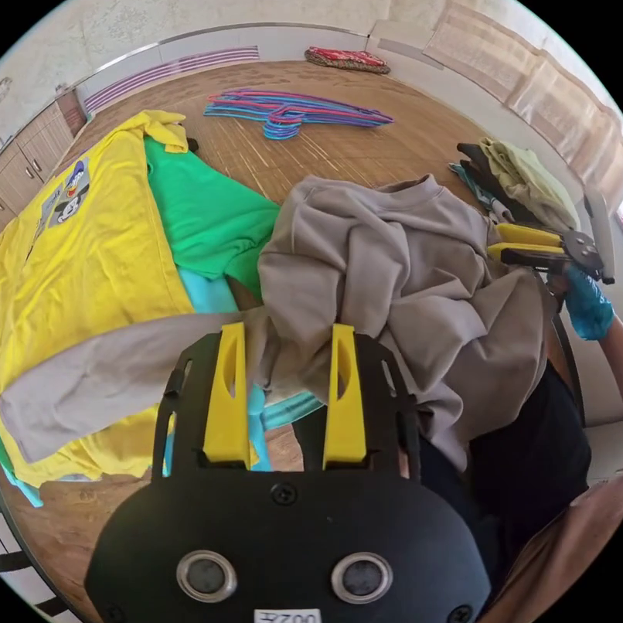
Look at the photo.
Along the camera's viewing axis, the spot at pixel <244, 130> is 376 millimeters out.
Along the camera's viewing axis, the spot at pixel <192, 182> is 252 millimeters out.
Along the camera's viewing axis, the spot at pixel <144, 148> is 224 millimeters out.
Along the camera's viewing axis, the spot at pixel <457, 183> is 398 millimeters out.
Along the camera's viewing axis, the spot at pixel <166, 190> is 227 millimeters out.
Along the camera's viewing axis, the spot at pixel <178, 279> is 184 millimeters out.
